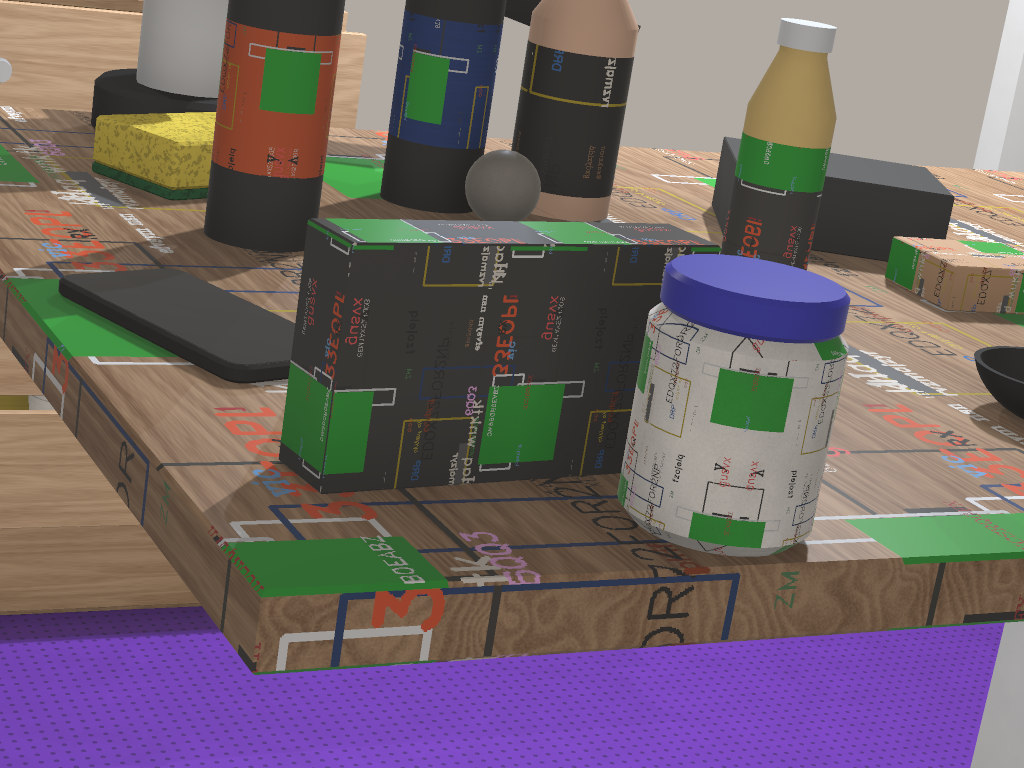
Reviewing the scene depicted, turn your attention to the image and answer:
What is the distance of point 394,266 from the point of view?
705 mm

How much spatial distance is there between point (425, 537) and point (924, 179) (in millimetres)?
706

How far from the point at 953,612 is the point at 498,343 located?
0.20 meters

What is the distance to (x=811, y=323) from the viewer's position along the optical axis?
0.70 metres

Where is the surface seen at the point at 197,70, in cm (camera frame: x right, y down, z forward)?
(-19.9, -19.8, 126.8)

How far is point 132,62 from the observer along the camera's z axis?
7.413ft

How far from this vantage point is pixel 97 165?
46.21 inches

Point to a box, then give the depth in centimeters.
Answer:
(469, 349), 73.4 centimeters

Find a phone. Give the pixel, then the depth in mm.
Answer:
[190,320], 880 mm

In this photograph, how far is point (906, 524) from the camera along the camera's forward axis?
78.6 cm

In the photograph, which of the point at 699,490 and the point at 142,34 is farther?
the point at 142,34

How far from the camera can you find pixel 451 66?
1.19 meters

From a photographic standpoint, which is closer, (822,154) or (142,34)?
(822,154)

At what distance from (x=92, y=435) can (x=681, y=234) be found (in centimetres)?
24.7

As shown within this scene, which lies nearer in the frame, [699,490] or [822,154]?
[699,490]

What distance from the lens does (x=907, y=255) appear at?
1.20 metres

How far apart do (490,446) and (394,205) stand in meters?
0.48

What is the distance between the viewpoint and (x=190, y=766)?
222.0cm

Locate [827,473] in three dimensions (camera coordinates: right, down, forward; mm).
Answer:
(131, 37, 834)
